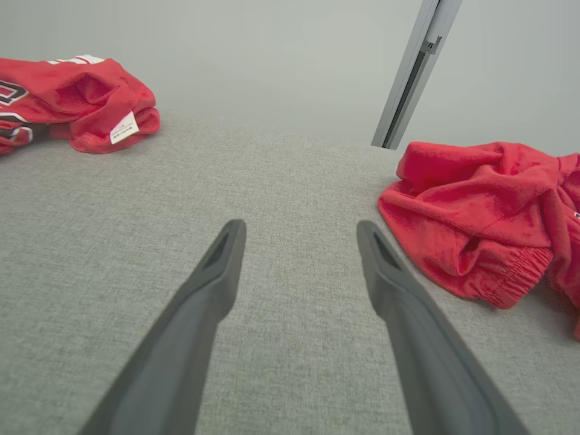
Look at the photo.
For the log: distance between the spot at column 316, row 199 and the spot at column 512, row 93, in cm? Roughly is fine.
64 cm

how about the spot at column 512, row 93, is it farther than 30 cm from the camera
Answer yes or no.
yes

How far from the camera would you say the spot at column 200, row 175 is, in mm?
268 mm

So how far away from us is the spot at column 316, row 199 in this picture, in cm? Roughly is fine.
27 cm

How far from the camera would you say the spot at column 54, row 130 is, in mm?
283 mm

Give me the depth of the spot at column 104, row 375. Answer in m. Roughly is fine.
0.14 m

